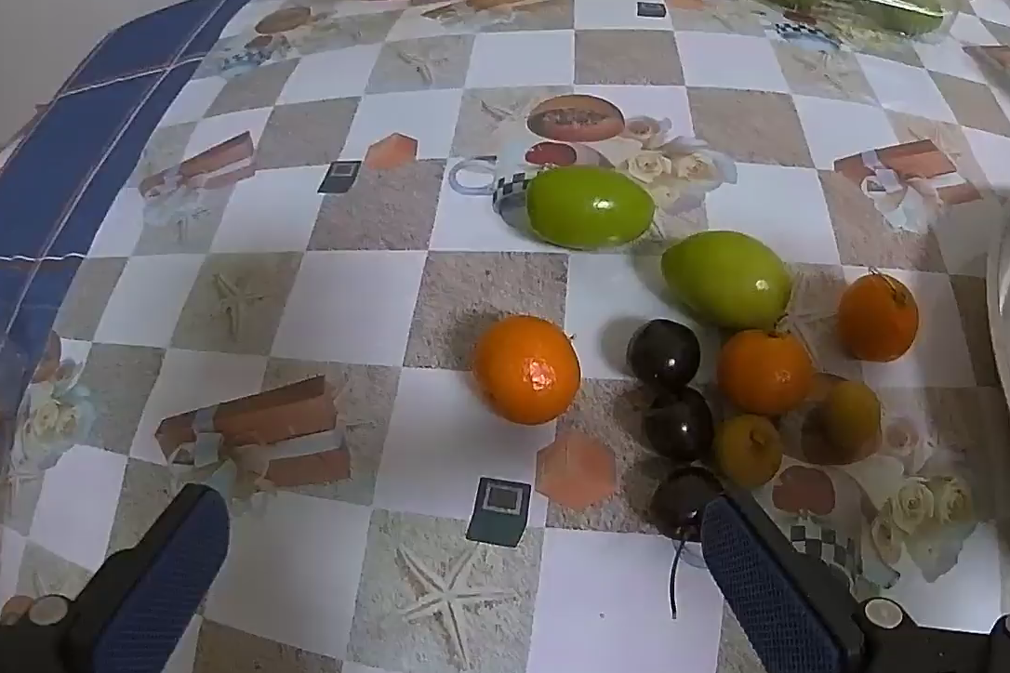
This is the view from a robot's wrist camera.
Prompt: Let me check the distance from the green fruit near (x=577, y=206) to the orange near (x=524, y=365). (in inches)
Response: 3.1

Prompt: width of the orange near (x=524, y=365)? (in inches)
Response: 1.4

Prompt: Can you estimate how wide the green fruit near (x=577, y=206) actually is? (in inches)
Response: 1.4

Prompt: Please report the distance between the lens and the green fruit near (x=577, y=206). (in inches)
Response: 9.2

